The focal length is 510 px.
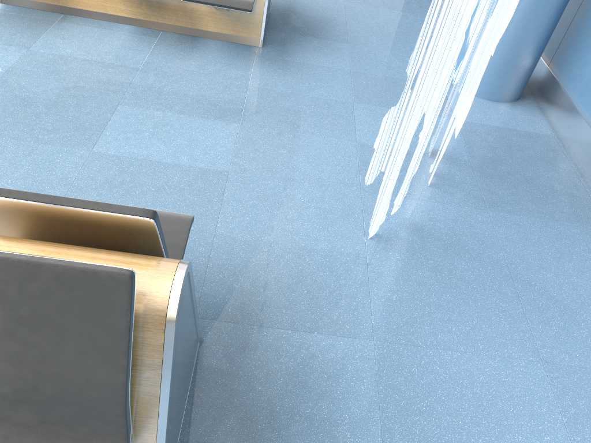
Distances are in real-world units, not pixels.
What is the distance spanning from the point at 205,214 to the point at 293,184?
54 centimetres

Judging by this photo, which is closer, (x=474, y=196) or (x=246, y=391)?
(x=246, y=391)

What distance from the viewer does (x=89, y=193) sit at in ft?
8.20

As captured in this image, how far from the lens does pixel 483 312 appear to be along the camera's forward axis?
2335 mm

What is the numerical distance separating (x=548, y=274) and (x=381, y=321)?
100 centimetres

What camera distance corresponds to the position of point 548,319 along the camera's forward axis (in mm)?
2367

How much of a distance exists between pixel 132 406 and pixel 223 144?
1932 millimetres

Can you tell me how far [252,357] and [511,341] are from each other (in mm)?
1140

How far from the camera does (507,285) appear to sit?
2.49 metres

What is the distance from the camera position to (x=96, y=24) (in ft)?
12.6

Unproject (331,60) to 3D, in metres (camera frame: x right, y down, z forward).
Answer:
(0.28, -1.26, 4.01)

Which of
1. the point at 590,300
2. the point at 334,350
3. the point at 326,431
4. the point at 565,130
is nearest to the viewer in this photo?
the point at 326,431

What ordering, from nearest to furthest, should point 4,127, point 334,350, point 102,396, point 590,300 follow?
point 102,396, point 334,350, point 590,300, point 4,127

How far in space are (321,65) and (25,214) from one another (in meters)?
3.06

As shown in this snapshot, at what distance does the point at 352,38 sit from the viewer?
4400 mm

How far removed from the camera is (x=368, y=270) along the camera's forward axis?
2413 mm

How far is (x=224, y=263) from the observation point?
2.31 metres

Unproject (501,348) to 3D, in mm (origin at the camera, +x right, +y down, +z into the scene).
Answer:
(888, 547, 2202)

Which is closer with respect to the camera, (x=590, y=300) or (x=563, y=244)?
(x=590, y=300)

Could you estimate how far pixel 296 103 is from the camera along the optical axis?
3445 mm

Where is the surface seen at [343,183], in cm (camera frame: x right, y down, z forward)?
(27, -21, 288)

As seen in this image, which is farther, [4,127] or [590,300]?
[4,127]

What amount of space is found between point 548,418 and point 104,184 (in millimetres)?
2234
